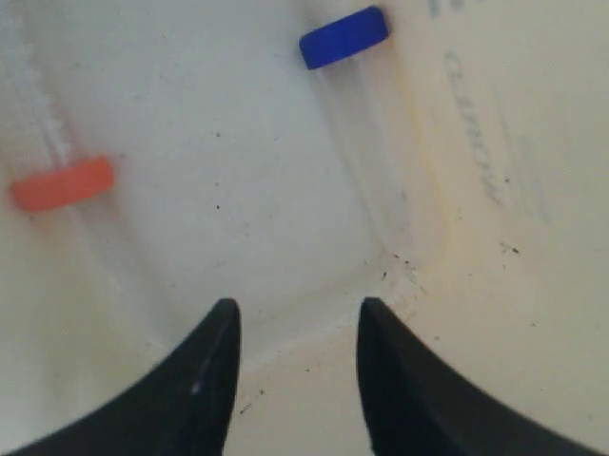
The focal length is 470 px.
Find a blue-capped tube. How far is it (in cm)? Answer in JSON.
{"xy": [344, 36], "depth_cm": 17.7}
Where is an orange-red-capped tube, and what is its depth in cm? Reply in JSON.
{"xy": [62, 183], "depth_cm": 18.5}
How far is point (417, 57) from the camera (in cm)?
18.5
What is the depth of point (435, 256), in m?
0.222
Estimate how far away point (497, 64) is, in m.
0.145
